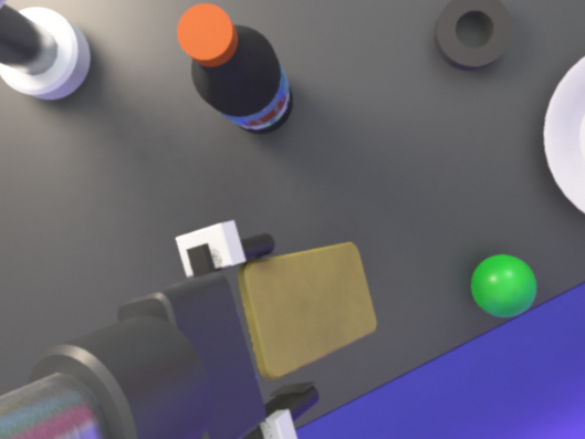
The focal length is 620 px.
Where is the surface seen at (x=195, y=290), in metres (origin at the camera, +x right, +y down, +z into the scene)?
(-0.047, 0.034, 0.299)

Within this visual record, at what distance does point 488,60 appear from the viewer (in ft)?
1.73

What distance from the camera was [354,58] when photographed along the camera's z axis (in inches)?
21.79

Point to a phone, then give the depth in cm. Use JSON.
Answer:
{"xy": [304, 306], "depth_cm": 39.6}

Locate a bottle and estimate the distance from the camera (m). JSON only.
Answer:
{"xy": [236, 70], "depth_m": 0.372}

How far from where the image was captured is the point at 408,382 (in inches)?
40.93

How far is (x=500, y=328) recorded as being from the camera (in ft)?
3.46

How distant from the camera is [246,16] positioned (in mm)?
560

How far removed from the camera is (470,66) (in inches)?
20.86

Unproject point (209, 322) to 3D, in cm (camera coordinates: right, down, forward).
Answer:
(-4.0, 4.9, 30.1)

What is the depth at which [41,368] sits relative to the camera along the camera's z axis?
10.02 inches

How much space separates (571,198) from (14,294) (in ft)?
1.65

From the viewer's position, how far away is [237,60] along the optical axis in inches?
14.23
